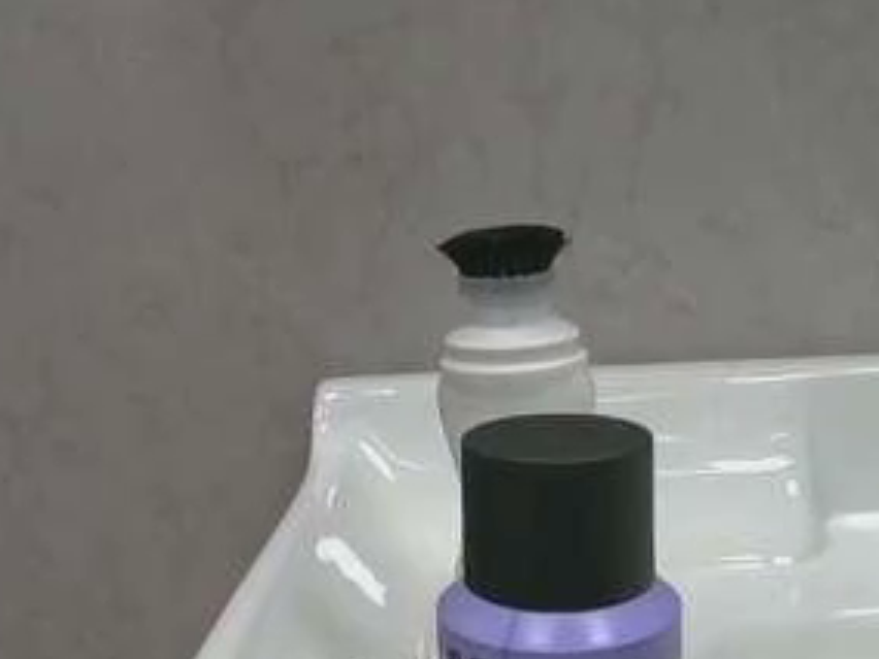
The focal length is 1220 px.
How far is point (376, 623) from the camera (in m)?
0.409
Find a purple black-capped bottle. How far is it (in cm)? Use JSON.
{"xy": [555, 635], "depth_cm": 20.0}
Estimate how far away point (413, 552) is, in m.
0.488
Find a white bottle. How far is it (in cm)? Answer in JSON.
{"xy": [512, 348], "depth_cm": 31.4}
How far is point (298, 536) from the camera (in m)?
0.422
